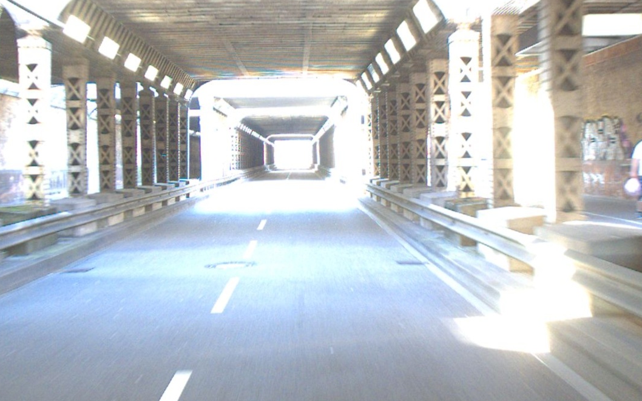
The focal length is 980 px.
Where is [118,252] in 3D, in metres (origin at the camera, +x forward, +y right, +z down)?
(17.94, -3.71, 0.90)

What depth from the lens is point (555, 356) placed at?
26.2 feet

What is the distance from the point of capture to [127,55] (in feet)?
82.2

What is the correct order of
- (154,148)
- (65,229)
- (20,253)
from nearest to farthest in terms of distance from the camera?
1. (20,253)
2. (65,229)
3. (154,148)

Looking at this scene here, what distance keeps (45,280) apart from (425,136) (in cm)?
1245

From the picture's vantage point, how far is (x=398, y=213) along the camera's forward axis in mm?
24004

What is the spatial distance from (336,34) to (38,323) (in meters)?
18.1

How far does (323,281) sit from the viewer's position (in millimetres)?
12727

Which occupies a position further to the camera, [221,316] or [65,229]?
[65,229]

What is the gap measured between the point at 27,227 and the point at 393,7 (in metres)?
10.6

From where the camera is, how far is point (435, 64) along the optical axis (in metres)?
20.9

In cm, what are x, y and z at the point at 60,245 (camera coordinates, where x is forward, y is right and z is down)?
(1692, -447, 74)

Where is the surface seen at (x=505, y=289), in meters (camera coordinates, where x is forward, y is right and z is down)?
(10.44, 1.95, 0.89)

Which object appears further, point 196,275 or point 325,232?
point 325,232

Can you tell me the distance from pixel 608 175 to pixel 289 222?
10441 millimetres

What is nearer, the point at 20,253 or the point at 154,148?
the point at 20,253

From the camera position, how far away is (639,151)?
19.6 m

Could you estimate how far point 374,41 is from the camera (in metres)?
28.7

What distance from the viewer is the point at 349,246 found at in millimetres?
17594

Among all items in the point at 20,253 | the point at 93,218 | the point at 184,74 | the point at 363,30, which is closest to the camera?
the point at 20,253

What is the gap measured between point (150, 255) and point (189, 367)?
379 inches

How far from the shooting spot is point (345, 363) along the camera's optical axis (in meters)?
7.58

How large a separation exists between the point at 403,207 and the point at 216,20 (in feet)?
21.6
